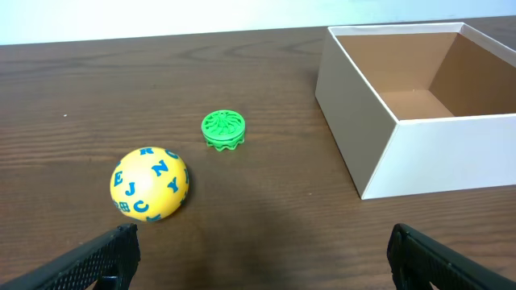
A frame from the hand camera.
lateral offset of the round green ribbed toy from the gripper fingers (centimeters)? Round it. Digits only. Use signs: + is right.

-4

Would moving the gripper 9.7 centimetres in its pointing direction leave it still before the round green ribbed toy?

yep

